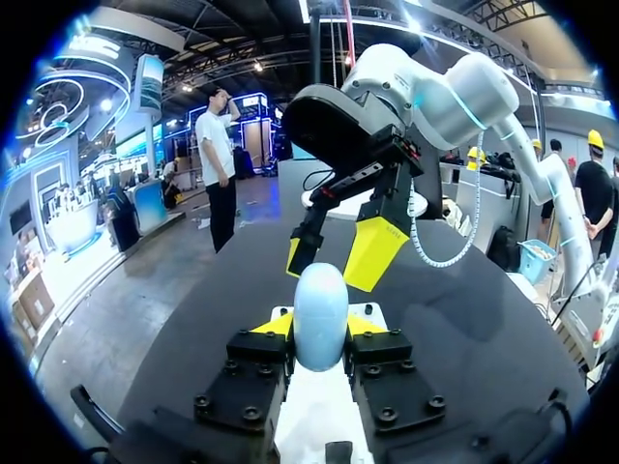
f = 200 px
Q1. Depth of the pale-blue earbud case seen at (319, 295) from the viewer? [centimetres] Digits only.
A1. 7.3

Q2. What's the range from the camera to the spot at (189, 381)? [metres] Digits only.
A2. 0.156

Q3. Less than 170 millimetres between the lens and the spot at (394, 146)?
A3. yes

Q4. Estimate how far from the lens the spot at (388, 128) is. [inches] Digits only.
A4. 5.0

